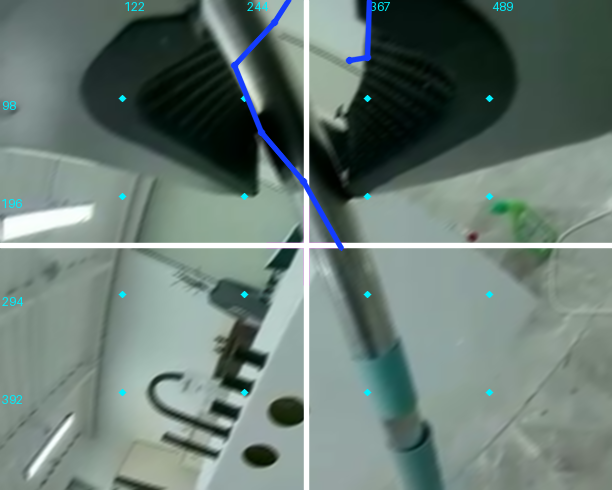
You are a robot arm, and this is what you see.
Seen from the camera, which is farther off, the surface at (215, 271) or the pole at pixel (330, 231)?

The surface at (215, 271) is further.

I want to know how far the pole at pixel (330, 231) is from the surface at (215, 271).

~4.10 meters

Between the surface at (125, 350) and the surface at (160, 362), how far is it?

0.64 meters

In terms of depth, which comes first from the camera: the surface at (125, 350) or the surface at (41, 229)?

The surface at (41, 229) is closer to the camera.

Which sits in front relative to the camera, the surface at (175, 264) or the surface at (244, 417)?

Closer: the surface at (244, 417)

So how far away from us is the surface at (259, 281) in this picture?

About 4.01 meters from the camera.

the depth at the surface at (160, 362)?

Its depth is about 4.05 meters.

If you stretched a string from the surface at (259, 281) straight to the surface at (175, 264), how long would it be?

1.25 meters or so.

